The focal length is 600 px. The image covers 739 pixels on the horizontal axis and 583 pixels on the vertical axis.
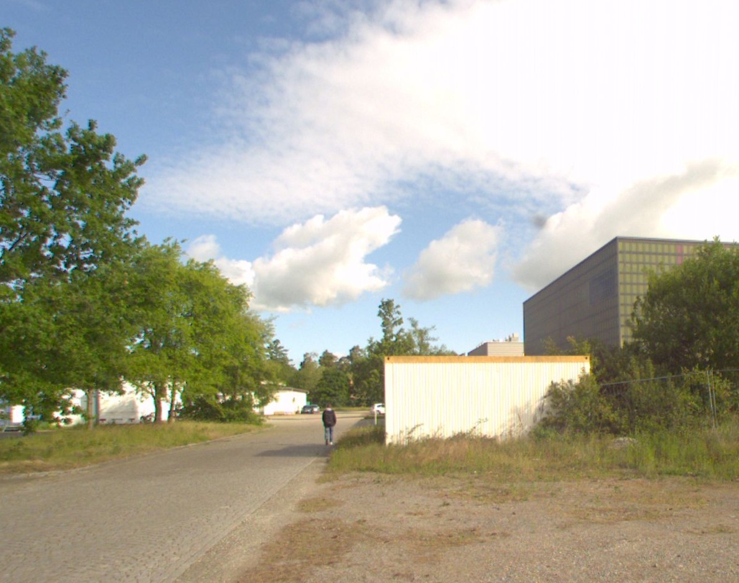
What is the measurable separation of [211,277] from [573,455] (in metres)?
27.7

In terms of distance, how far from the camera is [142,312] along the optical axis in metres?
18.5

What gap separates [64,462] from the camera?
1814 centimetres

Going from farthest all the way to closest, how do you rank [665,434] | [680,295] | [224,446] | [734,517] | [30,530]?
[224,446], [680,295], [665,434], [30,530], [734,517]

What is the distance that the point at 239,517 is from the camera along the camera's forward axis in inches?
332

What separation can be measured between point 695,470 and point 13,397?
54.2 feet

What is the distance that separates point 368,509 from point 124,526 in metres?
3.00

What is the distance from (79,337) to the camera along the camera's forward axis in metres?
17.7

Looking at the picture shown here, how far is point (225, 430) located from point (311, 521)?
2913 centimetres

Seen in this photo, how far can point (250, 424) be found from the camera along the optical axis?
43477 mm

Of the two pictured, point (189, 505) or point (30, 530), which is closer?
point (30, 530)

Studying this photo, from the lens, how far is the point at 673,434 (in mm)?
13034

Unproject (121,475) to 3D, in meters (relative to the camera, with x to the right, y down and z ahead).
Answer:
(-5.55, 4.34, 15.59)

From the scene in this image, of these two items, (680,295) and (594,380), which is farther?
(680,295)

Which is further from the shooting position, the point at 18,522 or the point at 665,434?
the point at 665,434

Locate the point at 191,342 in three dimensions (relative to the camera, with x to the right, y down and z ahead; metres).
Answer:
(-8.90, 2.85, 35.60)

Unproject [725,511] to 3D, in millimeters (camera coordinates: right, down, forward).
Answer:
(4385, 2635, 6414)

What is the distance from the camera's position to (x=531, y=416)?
1701 cm

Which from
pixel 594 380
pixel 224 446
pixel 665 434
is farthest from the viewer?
pixel 224 446

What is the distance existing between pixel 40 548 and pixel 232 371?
37.4 meters

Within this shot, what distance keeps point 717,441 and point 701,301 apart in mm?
6265

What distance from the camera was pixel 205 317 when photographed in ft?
119

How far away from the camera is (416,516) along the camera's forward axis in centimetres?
755
